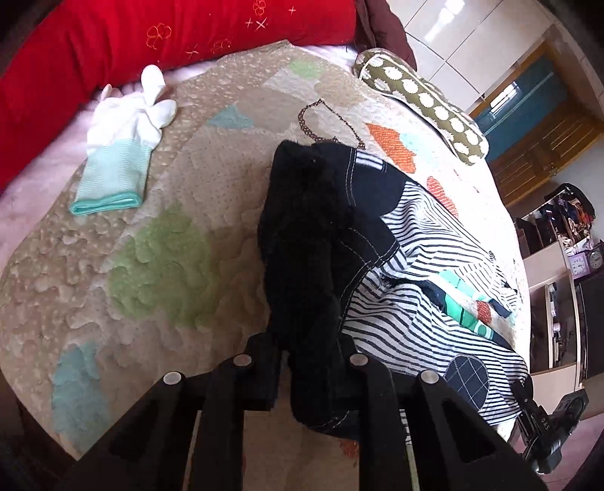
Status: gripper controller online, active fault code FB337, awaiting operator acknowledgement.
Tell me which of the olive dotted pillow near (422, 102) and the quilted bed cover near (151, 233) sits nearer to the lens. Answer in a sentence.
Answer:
Of the olive dotted pillow near (422, 102) and the quilted bed cover near (151, 233), the lower depth value goes to the quilted bed cover.
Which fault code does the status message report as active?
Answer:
Fault code FB337
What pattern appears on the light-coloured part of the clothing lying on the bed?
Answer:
It has narrow dark and white stripes.
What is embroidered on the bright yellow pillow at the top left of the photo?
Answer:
The pillow is red, with floral embroidery.
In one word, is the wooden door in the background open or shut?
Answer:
Shut
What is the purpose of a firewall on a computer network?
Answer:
A firewall monitors network traffic and blocks connections that its rules do not permit.
